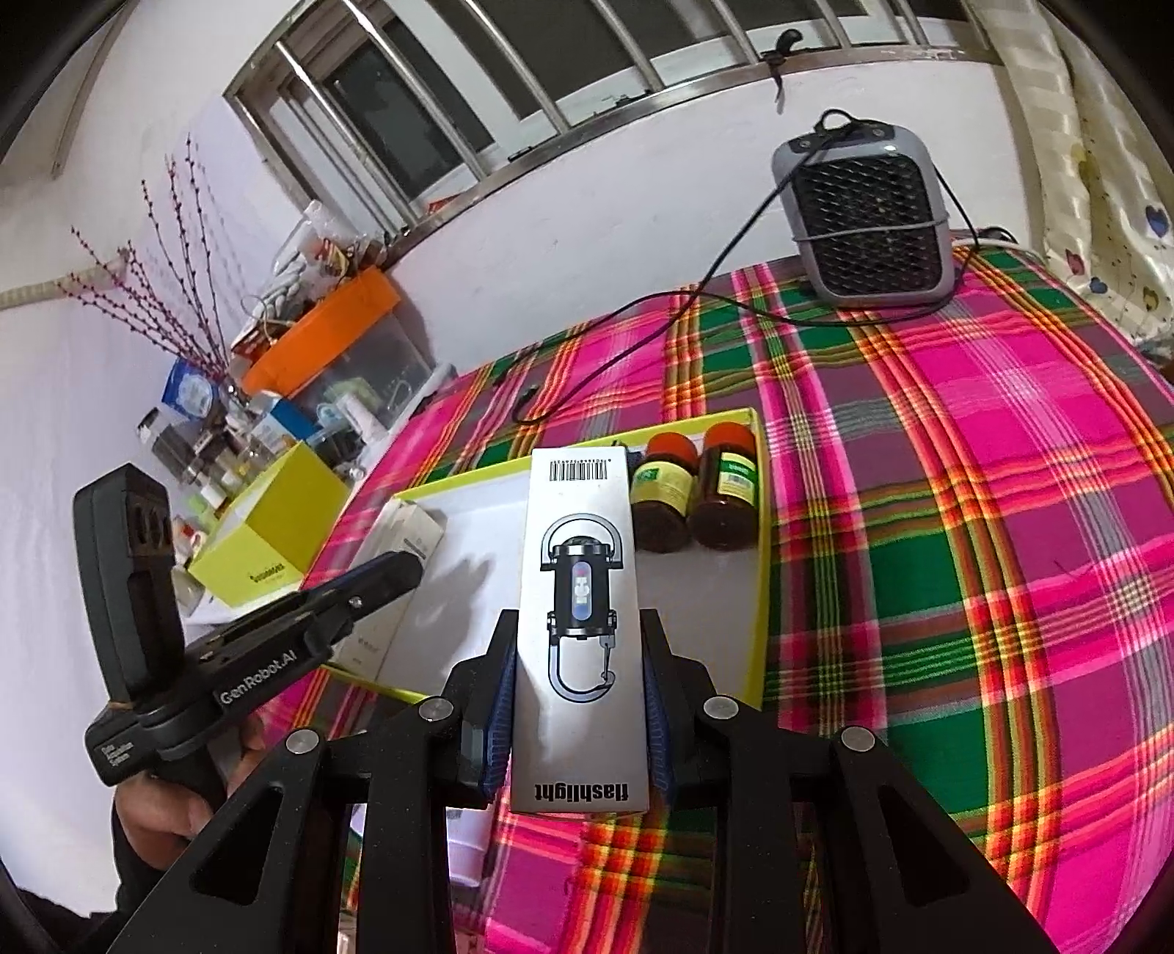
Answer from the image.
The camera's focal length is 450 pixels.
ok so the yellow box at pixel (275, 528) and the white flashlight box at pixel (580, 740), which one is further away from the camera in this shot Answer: yellow box
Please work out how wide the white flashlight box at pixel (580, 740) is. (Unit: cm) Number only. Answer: 2.9
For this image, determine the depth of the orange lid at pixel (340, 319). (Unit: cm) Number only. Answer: 51.7
